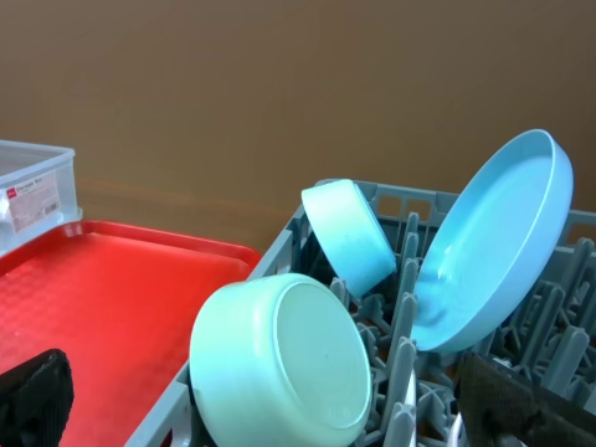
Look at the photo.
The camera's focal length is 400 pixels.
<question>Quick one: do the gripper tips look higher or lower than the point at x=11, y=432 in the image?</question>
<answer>higher</answer>
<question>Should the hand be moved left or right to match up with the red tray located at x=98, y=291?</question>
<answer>left</answer>
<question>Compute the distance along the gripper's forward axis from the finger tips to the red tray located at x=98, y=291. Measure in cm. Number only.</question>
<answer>29.3</answer>
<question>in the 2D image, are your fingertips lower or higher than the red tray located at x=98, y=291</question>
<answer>lower</answer>
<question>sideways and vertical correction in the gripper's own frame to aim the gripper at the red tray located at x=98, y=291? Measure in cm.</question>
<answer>left by 18.2, then down by 17.8</answer>
